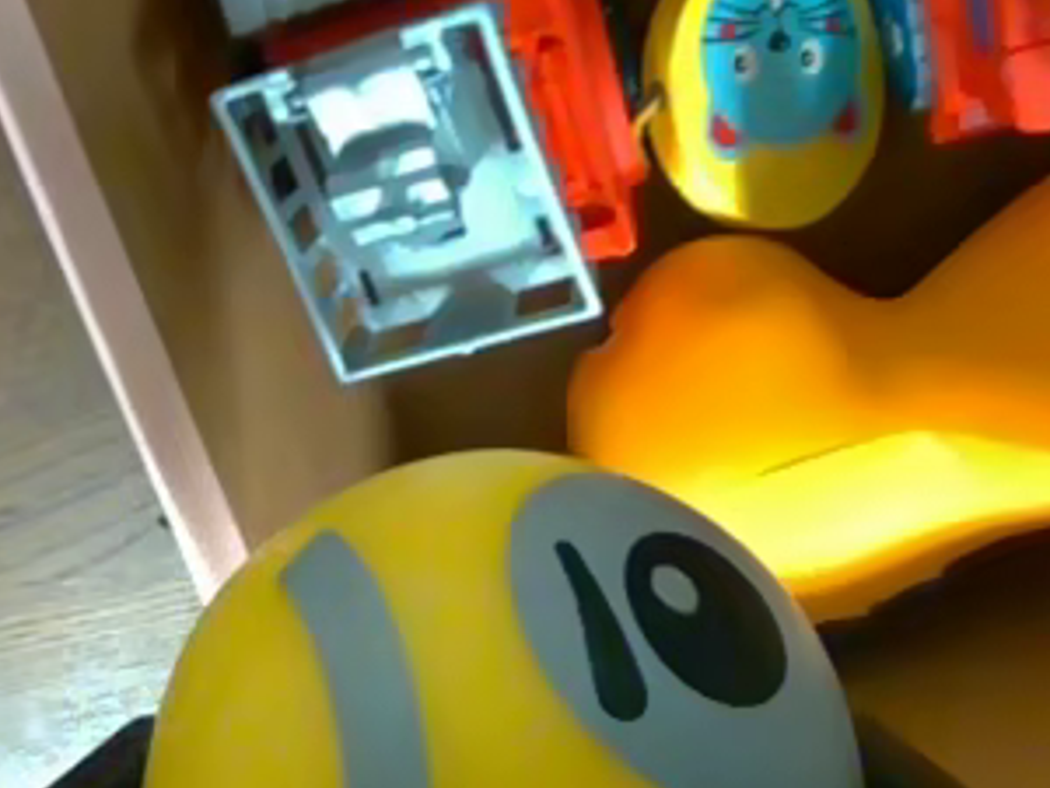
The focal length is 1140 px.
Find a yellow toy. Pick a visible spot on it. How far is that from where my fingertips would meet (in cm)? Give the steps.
Where the fingertips would meet: pixel (501, 772), depth ≈ 9.5 cm
Yellow toy: pixel (505, 768), depth ≈ 6.9 cm
Forward = object depth − fingertip depth = 6.9 − 9.5 = -2.6 cm
Right of the fingertips ≈ 0.1 cm
Down from the fingertips ≈ -1.0 cm
Distance = √(forward² + right² + down²) = √((-2.6)² + 0.1² + (-1.0)²) = 2.8 cm
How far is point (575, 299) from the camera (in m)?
0.155
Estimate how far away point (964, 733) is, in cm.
18.3
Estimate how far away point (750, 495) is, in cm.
17.8
